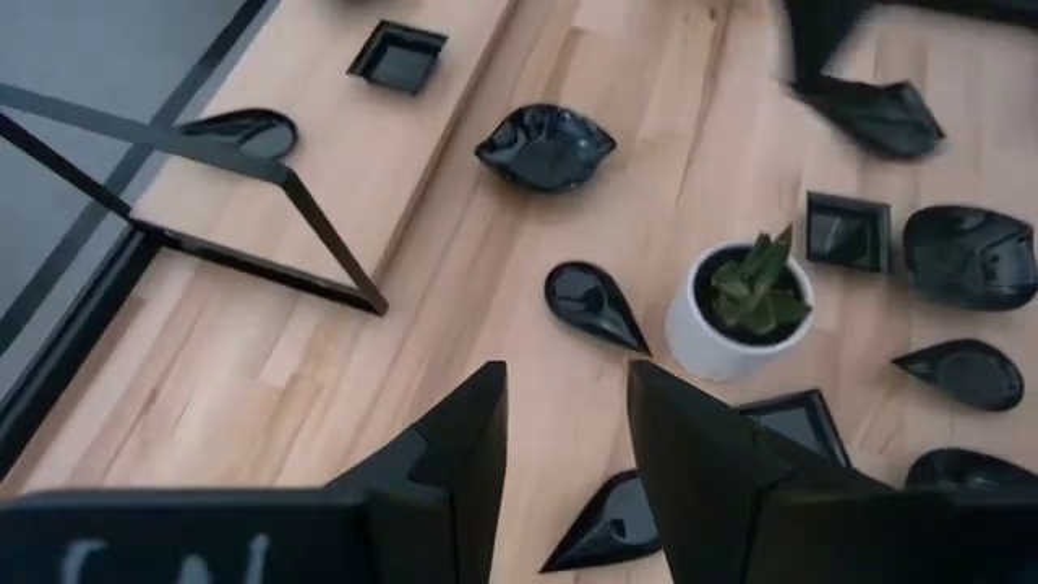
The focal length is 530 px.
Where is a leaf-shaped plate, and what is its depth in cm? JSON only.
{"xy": [547, 148], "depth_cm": 41.5}
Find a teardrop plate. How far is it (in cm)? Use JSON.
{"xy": [599, 305], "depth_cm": 37.7}
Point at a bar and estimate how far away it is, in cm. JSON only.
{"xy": [226, 156], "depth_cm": 23.3}
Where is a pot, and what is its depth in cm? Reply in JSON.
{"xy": [738, 309], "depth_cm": 30.5}
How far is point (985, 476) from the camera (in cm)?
31.1
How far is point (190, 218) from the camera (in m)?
0.380
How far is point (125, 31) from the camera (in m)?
1.700
